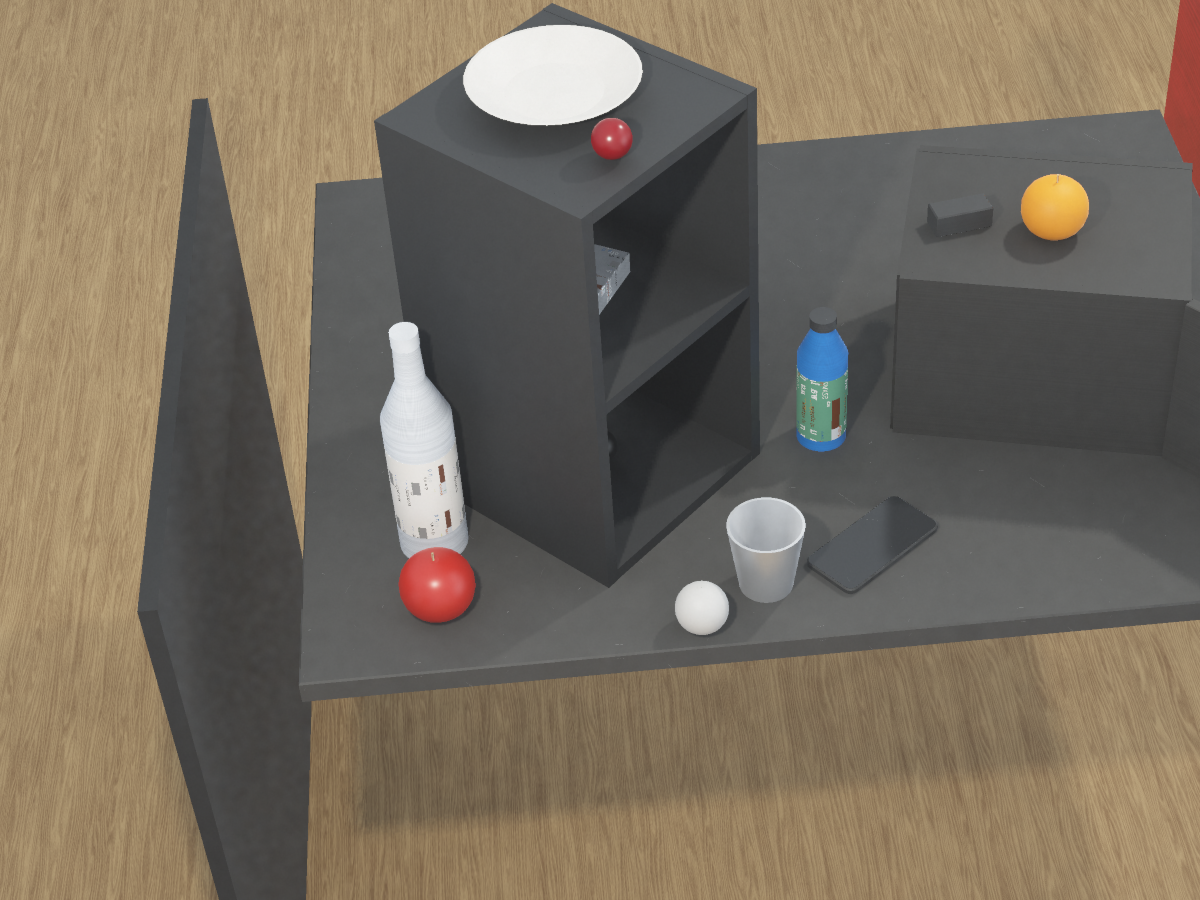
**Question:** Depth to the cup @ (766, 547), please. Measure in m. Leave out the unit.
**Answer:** 2.42

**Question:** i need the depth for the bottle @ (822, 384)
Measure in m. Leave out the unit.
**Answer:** 2.49

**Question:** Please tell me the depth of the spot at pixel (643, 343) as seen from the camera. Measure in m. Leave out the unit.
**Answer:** 2.32

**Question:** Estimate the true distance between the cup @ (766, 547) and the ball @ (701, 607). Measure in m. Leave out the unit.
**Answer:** 0.13

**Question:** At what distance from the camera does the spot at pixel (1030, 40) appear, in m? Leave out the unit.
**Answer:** 4.67

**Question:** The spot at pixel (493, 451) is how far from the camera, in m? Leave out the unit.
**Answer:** 2.43

